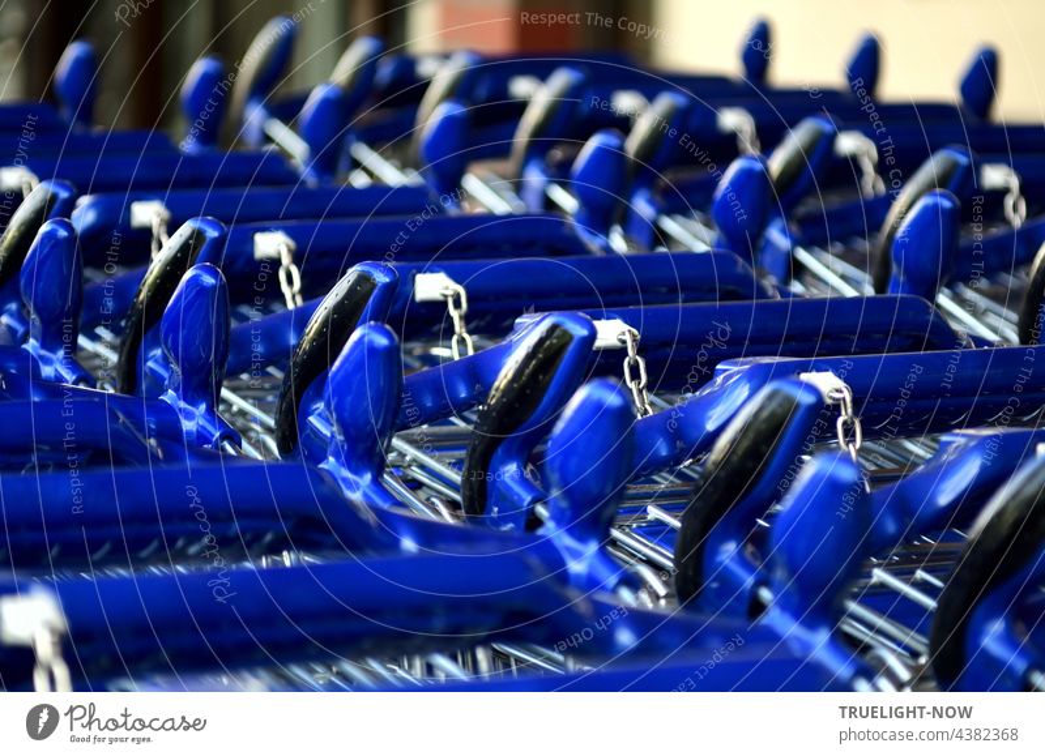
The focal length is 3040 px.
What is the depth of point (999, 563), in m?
1.877
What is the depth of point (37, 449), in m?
2.046
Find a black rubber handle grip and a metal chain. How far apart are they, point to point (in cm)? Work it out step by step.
Black rubber handle grip: at (320, 349), depth ≈ 222.2 cm
Metal chain: at (632, 368), depth ≈ 237.5 cm
Difference in the image plane ≈ 23.4 cm
Depth difference = 237.5 - 222.2 = 15.3 cm
Total distance = √(difference in the image plane² + depth difference²) = √(23.4² + 15.3²) = 28.0 cm
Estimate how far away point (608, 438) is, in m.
1.925
